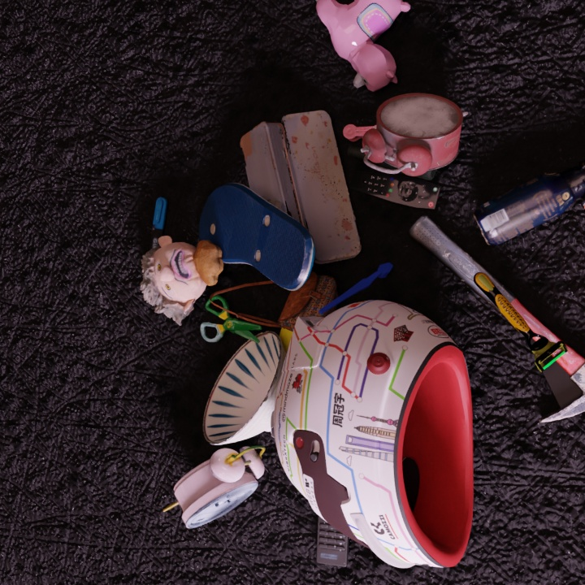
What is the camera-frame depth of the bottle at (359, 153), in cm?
101.9
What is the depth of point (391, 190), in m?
1.023
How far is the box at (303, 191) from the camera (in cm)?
106.6
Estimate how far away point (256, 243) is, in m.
0.993
